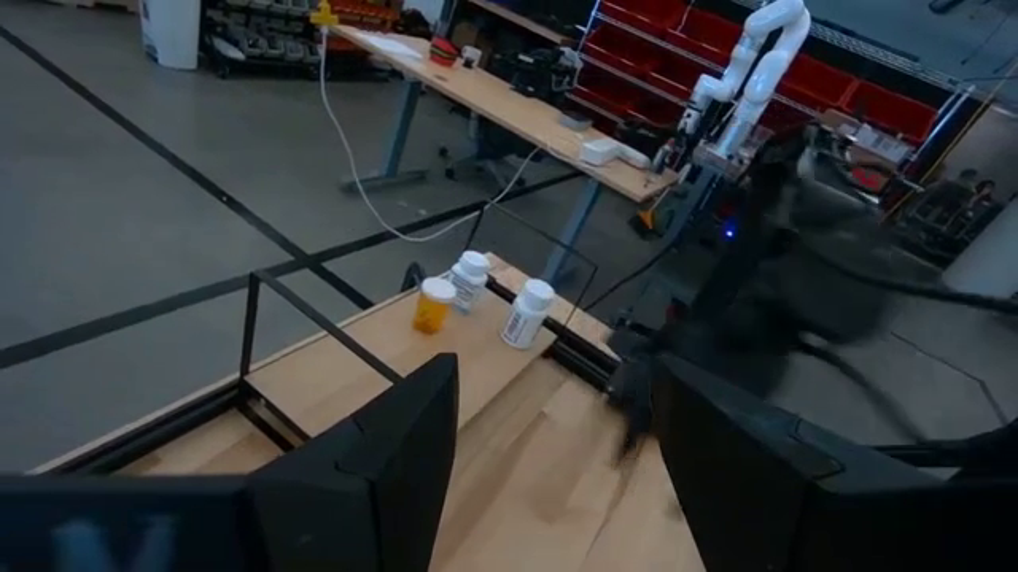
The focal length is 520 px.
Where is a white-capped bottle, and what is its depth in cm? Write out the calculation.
Pixel: (532, 304)
Edge pixels: (512, 345), (543, 283)
Span in the image = √((543 - 512)² + (345 - 283)²) = 69 px
True span ≈ 9.9 cm
Depth = focal length × true span / span in the image = 520 × 9.9 / 69 = 74.6 cm
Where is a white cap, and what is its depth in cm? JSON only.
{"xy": [436, 286], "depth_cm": 67.2}
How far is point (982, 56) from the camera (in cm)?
394.8
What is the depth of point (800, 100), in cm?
432.8
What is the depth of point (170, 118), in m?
2.853
